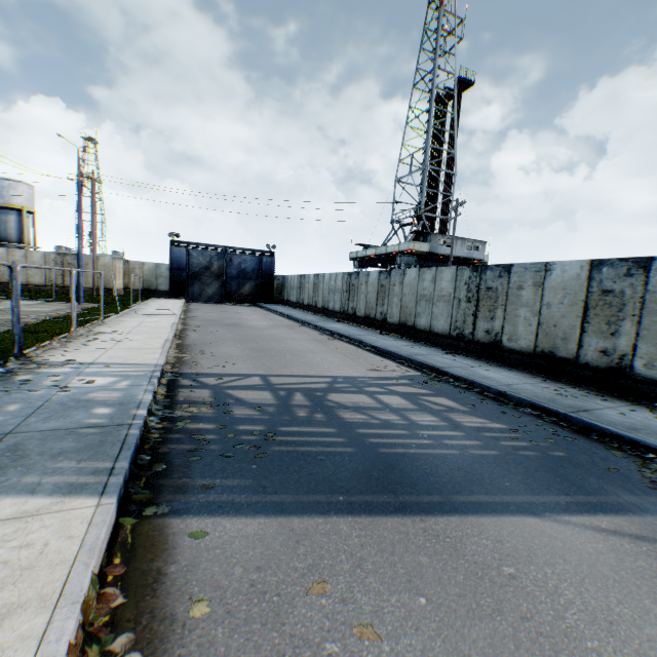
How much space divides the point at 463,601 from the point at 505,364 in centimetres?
1002

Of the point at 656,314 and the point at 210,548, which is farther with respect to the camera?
the point at 656,314

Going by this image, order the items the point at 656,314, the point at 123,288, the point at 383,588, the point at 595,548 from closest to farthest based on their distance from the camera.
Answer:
the point at 383,588
the point at 595,548
the point at 656,314
the point at 123,288

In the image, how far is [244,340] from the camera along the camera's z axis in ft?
44.4

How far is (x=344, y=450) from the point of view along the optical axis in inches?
189

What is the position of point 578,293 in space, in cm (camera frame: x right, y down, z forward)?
(697, -99, 916)

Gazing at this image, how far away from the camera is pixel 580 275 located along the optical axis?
9125mm

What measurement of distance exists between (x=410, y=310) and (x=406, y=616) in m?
14.5

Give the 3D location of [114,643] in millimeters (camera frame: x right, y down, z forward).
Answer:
(-1345, 1977, 2064)

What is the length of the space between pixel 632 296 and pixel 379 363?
671 cm

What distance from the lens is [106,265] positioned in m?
29.5

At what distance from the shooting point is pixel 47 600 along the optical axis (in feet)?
6.90

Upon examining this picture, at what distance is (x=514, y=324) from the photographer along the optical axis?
431 inches

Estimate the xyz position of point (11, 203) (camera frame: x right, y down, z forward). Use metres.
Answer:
(-38.20, -15.05, 39.62)

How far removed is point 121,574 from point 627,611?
3.93 meters

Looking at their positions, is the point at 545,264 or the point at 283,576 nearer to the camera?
the point at 283,576

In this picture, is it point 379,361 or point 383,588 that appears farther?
point 379,361

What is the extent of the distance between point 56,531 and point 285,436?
2.87 m

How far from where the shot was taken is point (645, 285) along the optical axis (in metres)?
7.82

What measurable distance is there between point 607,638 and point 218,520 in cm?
318

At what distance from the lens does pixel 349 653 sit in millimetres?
2105

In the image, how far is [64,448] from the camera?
12.9 ft

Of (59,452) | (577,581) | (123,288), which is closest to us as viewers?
(577,581)
